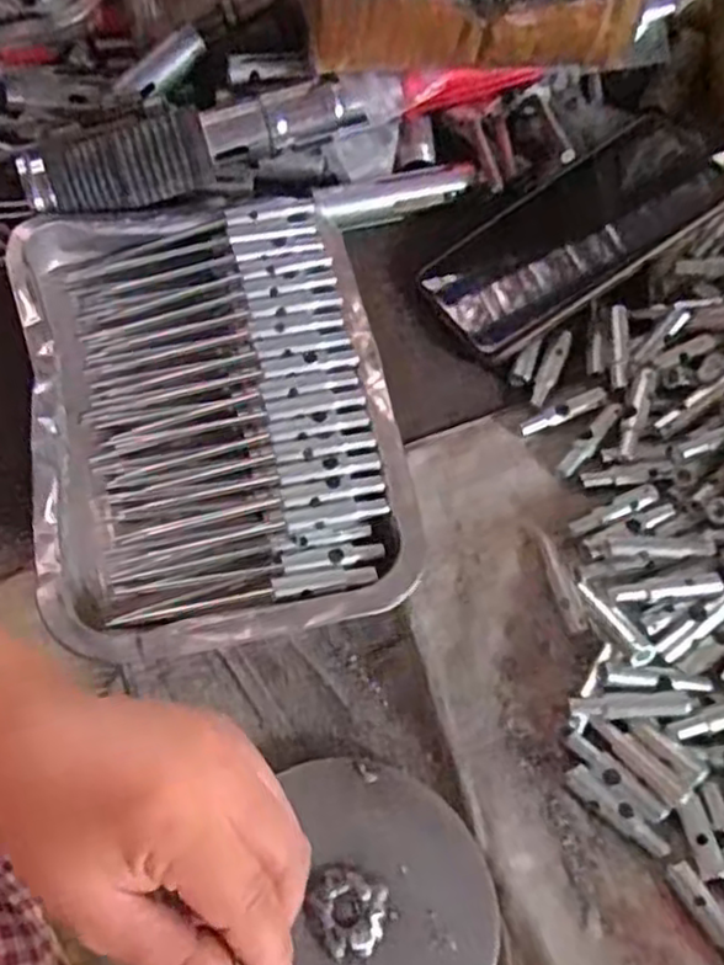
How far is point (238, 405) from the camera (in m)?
0.417
